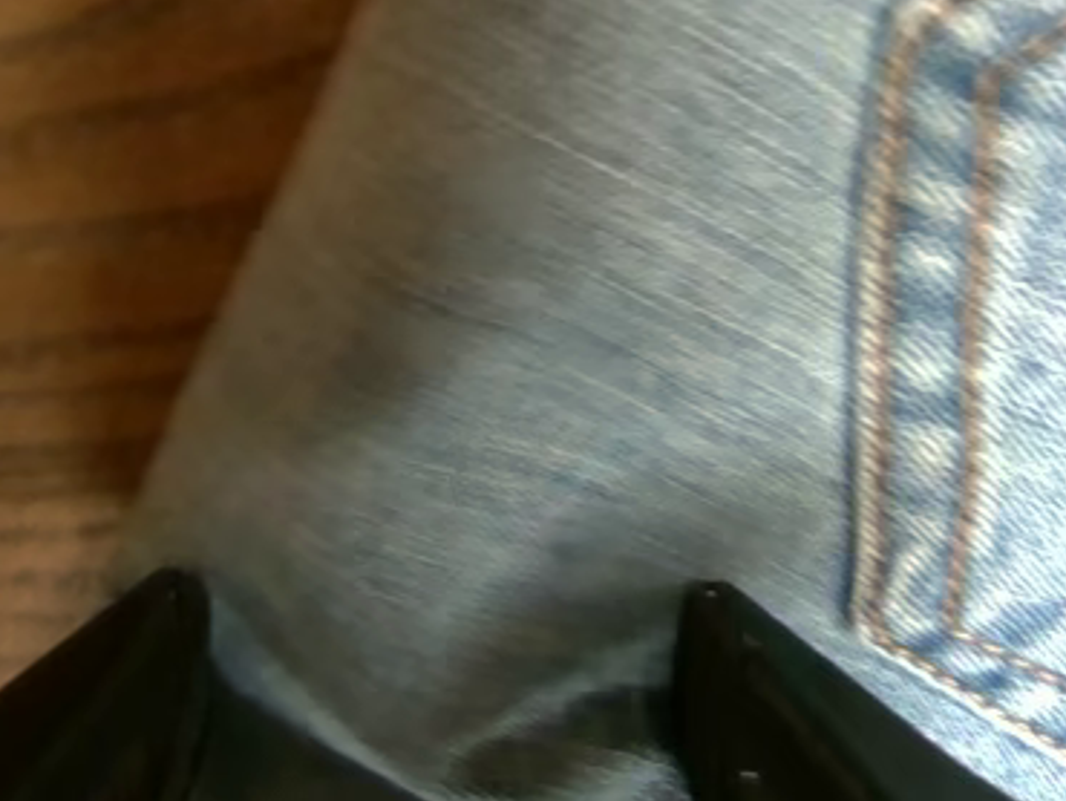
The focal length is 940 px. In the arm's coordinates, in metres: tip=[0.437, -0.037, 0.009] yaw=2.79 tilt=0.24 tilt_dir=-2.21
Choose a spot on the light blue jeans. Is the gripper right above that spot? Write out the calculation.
Light blue jeans: at (808, 278)
Spot straight below the gripper: (435, 587)
Error right in the picture ≈ 0.038 m
Error up in the picture ≈ 0.034 m
Picture right, in the arm's axes = (cos(yaw), sin(yaw)) = (cos(2.79), sin(2.79)) = (-0.939, 0.344)
Picture up, in the arm's axes = (-sin(yaw), cos(yaw)) = (-0.344, -0.939)
Move = error right · picture right + error up · picture up = 0.038 · (-0.939, 0.344) + 0.034 · (-0.344, -0.939) = (-0.047, -0.019) m
New position = tip + move = (0.437, -0.037) + (-0.047, -0.019) = (0.390, -0.056) m
Length of the move = √((-0.047)² + (-0.019)²) = 0.051 m
Lined up (within 0.02 m)? 0.051 ≥ 0.02, so no
